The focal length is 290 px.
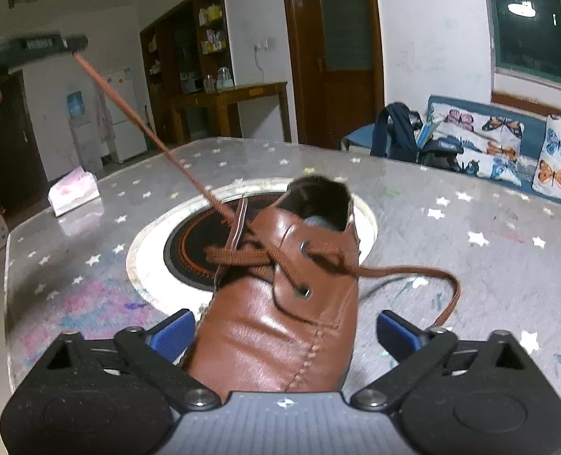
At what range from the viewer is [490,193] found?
0.389 m

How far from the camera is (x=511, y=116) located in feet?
3.901

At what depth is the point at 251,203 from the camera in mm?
434

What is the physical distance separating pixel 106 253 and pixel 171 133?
4167mm

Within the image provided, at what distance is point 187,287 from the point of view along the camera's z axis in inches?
11.07

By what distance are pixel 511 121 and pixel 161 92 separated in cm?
434.1

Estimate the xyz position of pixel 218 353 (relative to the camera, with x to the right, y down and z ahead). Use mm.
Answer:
(-34, 70, 149)

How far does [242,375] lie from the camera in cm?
13.7

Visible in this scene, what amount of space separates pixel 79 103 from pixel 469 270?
4731 mm

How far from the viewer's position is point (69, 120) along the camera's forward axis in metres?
3.244

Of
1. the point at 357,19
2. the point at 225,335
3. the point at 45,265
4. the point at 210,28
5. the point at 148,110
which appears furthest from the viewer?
the point at 148,110

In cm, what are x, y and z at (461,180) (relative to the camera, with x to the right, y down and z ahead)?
(31.8, -8.8, 44.1)

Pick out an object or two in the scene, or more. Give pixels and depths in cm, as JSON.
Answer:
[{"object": "desk", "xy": [482, 283], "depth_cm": 22.9}]

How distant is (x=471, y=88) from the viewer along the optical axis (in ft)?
4.661

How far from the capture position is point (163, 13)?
118.09 inches

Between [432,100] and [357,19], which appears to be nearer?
[432,100]

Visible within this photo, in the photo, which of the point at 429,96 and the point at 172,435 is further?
the point at 429,96

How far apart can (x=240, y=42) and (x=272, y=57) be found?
46.3 cm
